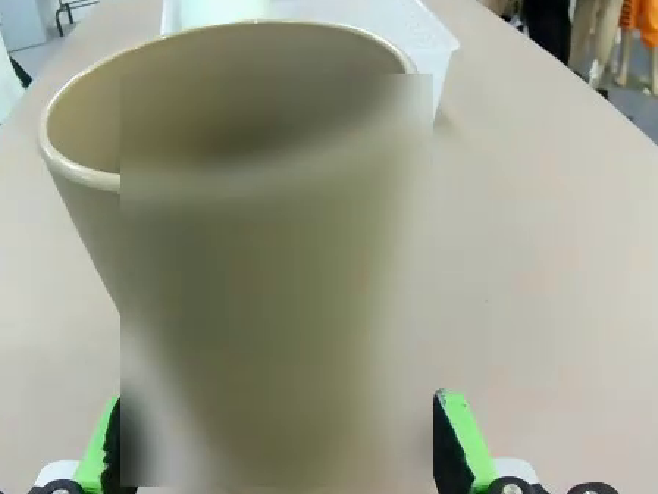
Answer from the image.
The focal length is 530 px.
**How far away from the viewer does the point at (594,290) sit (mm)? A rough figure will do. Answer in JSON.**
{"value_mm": 277}

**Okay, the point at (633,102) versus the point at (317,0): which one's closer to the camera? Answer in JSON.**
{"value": "point at (317,0)"}

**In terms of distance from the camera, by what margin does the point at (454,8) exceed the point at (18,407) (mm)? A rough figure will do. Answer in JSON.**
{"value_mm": 429}

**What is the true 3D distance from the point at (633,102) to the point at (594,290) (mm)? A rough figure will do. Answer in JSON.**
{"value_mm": 2492}

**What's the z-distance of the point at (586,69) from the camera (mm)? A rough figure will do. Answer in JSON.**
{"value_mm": 1992}

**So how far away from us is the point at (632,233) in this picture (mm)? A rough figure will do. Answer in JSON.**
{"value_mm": 311}

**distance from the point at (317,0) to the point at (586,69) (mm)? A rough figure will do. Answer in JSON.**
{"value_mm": 1856}

